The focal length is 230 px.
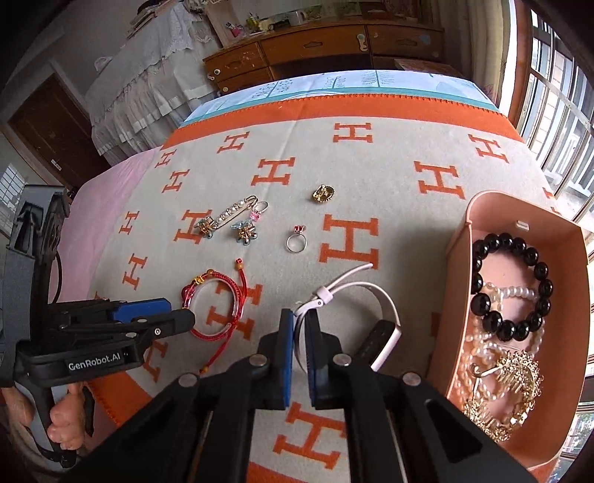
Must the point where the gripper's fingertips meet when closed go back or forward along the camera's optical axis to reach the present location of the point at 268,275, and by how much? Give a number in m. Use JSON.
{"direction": "forward", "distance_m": 0.054}

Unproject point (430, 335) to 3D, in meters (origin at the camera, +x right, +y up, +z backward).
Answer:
(0.090, -0.054, -0.128)

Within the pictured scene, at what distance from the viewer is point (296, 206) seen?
8.17 inches

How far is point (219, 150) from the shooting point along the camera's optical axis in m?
0.301

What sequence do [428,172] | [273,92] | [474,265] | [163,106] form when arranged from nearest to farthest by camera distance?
[474,265] < [428,172] < [273,92] < [163,106]

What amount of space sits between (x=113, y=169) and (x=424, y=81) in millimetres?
1386

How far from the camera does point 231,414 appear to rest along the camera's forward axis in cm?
4.9

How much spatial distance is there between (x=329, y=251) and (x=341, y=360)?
11.0cm

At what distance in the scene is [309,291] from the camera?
0.168 meters

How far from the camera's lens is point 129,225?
29.8cm

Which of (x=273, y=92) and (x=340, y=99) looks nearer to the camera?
(x=340, y=99)

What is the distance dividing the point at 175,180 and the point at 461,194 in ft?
1.219

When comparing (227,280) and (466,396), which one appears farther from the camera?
(227,280)

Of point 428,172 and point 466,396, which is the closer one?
point 466,396

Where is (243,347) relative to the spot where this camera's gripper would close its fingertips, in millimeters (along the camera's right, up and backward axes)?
(-43, -34, -32)

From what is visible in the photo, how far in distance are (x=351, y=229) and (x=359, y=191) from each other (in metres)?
0.041

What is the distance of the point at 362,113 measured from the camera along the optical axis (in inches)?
9.93

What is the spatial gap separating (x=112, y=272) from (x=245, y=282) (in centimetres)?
25.0

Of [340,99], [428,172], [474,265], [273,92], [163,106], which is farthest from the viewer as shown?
[163,106]

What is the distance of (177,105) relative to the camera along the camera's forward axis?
1.001m

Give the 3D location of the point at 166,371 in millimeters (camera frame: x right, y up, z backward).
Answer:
(-123, -109, -168)

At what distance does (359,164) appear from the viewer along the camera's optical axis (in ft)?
0.693

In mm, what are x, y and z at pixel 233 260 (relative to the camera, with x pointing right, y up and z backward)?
(-58, -4, -200)

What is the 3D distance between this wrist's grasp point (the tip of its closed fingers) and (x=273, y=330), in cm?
4.2

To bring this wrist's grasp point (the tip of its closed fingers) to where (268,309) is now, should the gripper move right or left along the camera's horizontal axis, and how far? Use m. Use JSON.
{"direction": "left", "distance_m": 0.023}

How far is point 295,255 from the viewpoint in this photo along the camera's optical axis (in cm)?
18.4

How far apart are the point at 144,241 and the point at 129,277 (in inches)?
2.14
